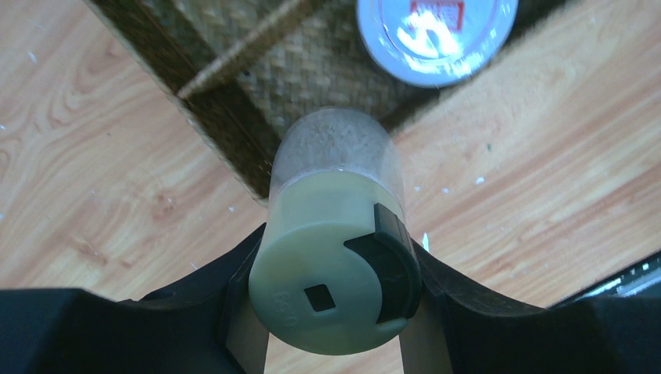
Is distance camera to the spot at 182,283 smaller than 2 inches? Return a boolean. False
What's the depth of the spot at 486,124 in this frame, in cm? 23.8 centimeters
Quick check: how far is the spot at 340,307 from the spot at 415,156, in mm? 175 millimeters
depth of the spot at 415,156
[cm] 24.9 centimeters
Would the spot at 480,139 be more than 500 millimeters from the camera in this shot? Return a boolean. False
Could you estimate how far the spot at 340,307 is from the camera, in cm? 9.4 centimeters
